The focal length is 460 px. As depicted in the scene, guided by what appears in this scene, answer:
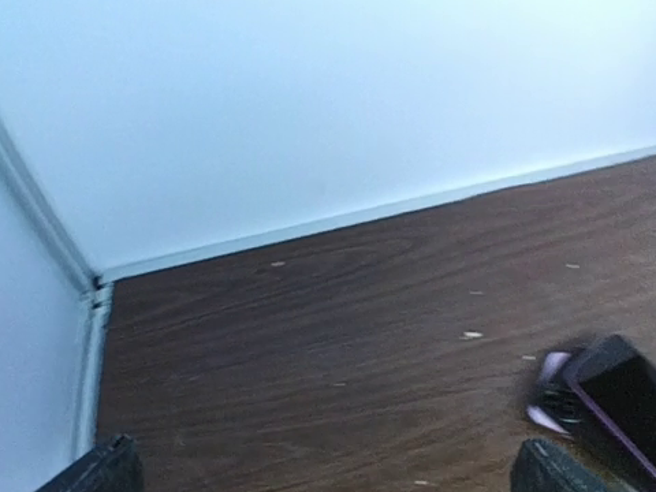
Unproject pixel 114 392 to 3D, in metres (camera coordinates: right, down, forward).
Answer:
(-0.205, 0.143, 0.397)

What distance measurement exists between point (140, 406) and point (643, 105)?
70.6 centimetres

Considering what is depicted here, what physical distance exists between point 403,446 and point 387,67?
34.6cm

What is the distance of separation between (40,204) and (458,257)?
1.512 ft

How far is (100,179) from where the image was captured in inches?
17.65

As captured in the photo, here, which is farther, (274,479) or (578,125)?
(578,125)

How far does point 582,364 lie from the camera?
32.2cm

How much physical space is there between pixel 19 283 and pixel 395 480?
407 millimetres

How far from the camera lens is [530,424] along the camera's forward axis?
327 mm

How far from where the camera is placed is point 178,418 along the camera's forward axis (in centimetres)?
37.3

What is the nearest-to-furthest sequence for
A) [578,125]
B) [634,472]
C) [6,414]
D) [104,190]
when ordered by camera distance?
[634,472], [6,414], [104,190], [578,125]

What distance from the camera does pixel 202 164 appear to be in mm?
463

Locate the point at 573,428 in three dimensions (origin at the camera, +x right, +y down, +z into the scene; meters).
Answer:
(0.185, 0.139, 0.297)

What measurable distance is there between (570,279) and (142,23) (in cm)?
47.3

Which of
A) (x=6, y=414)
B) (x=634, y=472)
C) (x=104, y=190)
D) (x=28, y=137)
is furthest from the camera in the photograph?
(x=104, y=190)

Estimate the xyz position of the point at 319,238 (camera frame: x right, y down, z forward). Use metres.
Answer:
(-0.010, -0.008, 0.508)

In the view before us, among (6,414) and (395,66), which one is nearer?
(6,414)

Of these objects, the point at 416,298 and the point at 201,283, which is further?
the point at 201,283

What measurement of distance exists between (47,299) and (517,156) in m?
0.58

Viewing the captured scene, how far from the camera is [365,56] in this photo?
41.9 centimetres

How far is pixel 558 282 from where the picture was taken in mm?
419

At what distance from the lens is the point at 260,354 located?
0.41 m

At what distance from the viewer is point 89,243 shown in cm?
49.9
